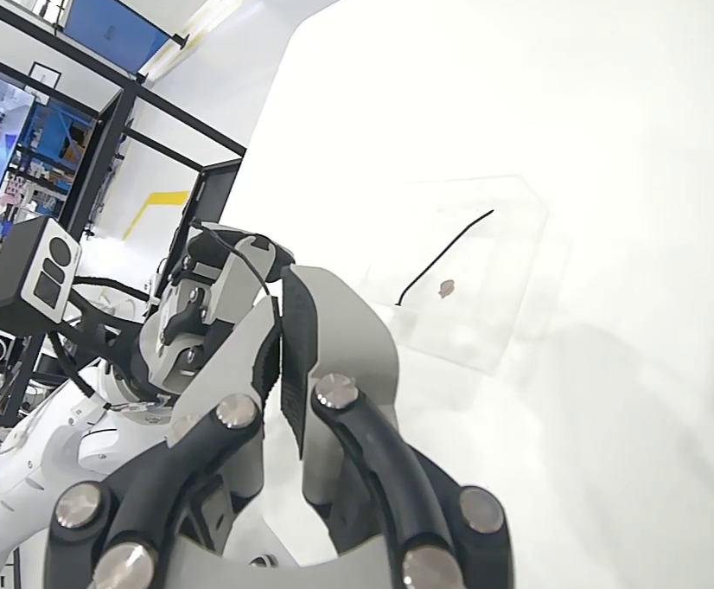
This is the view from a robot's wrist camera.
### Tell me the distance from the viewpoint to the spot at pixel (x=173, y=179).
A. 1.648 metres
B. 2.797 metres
B

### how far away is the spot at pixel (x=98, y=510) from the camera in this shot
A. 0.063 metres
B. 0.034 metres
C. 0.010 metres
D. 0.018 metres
A

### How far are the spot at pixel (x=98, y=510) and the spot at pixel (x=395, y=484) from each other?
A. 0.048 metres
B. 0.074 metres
A

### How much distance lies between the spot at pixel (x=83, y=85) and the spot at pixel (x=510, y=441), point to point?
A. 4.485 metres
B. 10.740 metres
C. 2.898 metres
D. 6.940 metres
A

